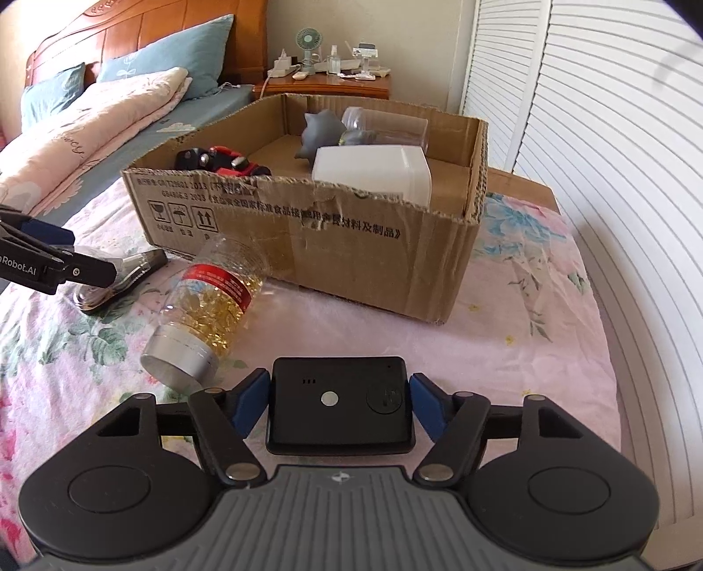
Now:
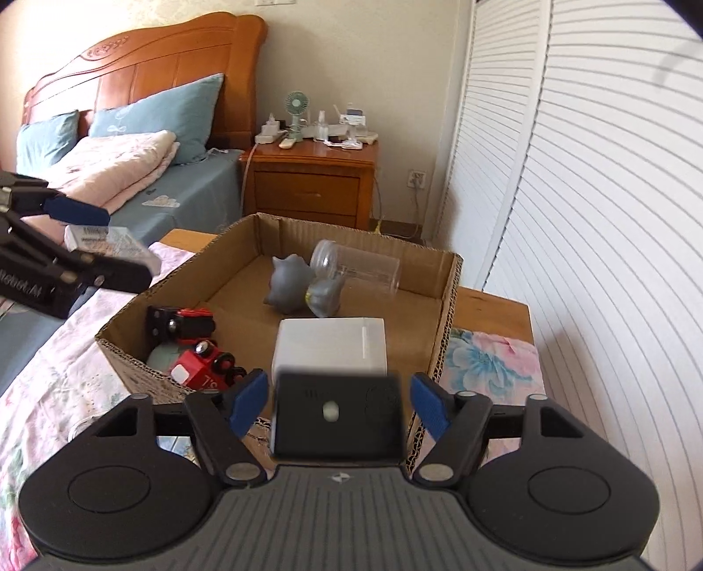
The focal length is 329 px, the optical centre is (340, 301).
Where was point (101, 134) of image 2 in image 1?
[110, 79]
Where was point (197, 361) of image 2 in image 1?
[232, 172]
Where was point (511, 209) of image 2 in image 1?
[527, 123]
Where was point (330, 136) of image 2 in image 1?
[342, 70]
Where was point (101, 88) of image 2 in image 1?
[106, 40]
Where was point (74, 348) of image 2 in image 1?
[90, 223]
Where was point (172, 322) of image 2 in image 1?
[203, 157]
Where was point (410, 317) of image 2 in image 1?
[441, 175]
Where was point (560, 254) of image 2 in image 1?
[577, 153]
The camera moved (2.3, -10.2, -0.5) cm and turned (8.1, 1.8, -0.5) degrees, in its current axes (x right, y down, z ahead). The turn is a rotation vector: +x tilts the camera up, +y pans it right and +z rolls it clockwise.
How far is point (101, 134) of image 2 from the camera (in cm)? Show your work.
Match in image 1: (110, 79)
Lens distortion: too large to triangulate
Depth ≈ 96.3 cm
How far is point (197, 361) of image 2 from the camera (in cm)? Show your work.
Match in image 1: (232, 172)
Lens distortion: too large to triangulate
Depth ≈ 21.6 cm
